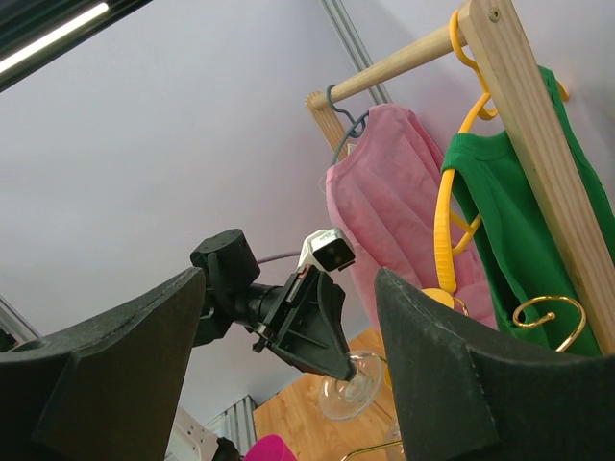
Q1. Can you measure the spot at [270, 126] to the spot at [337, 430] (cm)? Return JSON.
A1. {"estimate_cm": 69.9}

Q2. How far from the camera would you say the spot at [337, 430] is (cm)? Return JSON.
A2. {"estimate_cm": 76.6}

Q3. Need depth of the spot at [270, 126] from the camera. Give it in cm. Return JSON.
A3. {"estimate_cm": 91.1}

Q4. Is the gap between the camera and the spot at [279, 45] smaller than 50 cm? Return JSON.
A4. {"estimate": false}

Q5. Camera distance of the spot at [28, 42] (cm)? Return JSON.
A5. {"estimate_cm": 265.9}

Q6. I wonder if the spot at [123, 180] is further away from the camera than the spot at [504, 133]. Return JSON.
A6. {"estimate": true}

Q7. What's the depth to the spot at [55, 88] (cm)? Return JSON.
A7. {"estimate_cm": 79.4}

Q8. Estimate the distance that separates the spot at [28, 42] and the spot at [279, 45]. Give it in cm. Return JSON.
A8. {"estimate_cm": 276.7}

